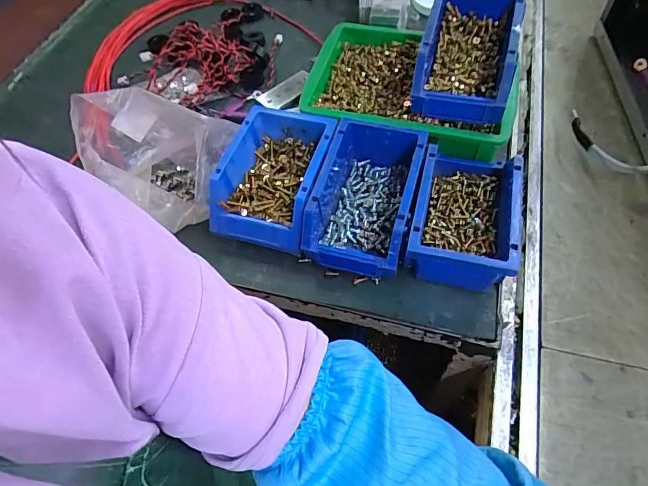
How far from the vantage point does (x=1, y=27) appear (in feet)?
5.194

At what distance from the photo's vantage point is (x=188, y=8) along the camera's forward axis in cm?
75.2

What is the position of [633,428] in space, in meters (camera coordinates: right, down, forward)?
(0.286, 0.171, 0.361)

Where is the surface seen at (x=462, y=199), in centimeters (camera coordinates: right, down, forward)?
(16.1, -5.0, 46.6)

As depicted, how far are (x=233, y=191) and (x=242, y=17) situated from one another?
41.0 cm

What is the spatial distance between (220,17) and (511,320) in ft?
2.173

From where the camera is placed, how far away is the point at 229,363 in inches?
8.48

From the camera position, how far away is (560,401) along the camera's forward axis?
37.9cm

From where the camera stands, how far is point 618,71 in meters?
0.618

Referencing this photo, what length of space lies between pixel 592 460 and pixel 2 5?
2.093m

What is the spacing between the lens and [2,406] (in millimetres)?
150

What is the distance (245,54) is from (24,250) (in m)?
0.529

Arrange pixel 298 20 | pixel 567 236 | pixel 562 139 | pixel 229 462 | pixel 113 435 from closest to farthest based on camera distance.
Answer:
pixel 113 435 < pixel 229 462 < pixel 567 236 < pixel 562 139 < pixel 298 20

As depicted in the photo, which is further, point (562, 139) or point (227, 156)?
point (562, 139)

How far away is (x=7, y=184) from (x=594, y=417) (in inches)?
18.28

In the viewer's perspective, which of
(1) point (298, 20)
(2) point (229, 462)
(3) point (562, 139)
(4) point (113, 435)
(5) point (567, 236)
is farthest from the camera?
(1) point (298, 20)

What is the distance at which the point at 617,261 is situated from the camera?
17.71 inches

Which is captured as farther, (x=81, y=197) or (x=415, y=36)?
(x=415, y=36)

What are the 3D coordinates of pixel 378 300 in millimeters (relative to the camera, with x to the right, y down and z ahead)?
(60, 61, 436)

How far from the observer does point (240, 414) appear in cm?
22.0

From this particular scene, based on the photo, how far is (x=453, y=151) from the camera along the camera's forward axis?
477 millimetres

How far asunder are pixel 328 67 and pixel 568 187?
353 millimetres

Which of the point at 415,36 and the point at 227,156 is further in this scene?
the point at 415,36
